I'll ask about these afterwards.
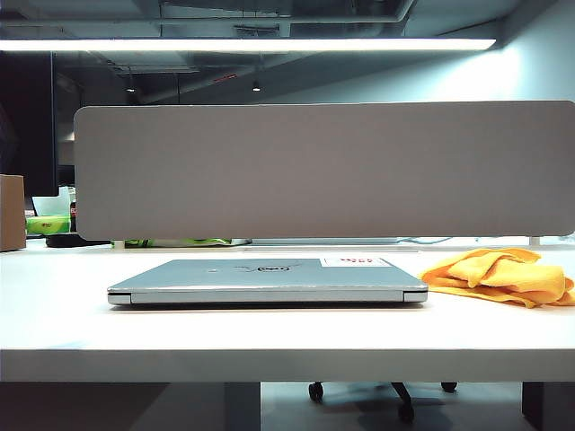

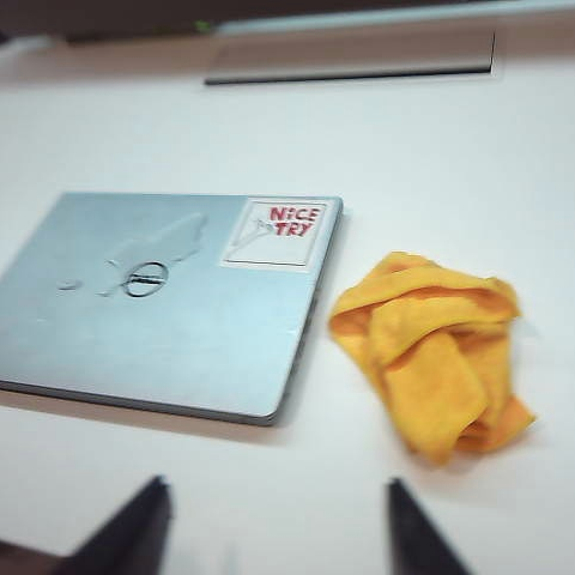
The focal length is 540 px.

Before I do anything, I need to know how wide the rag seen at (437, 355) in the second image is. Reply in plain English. Around 12.0 cm, I'd say.
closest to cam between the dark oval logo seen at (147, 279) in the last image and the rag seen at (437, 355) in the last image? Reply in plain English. The rag is nearer the lens.
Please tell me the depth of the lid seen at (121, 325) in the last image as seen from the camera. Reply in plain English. Depth: 46.7 cm.
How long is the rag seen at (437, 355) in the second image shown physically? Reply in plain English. Somewhere around 17.6 cm.
